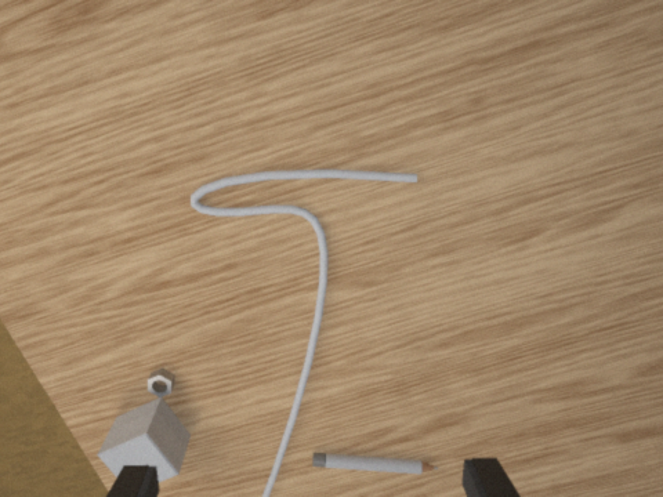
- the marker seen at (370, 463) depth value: 456 mm
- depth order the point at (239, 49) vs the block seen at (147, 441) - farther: the block seen at (147, 441)
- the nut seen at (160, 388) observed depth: 426 mm
